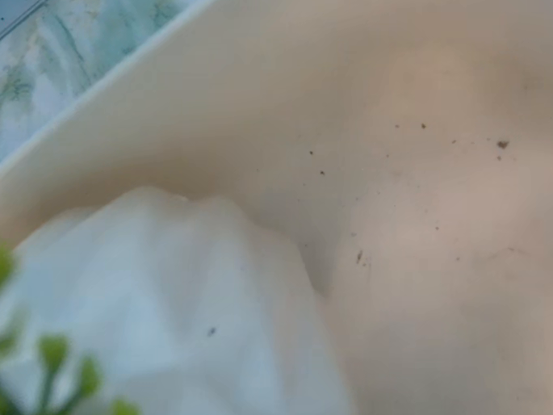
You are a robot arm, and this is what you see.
camera range to the spot at (x=507, y=365): 148 millimeters
direct distance the spot at (x=393, y=313)–the spot at (x=496, y=228): 38 millimeters
depth to the spot at (x=414, y=216): 155 millimeters
the spot at (x=486, y=336) camera distance: 150 millimeters
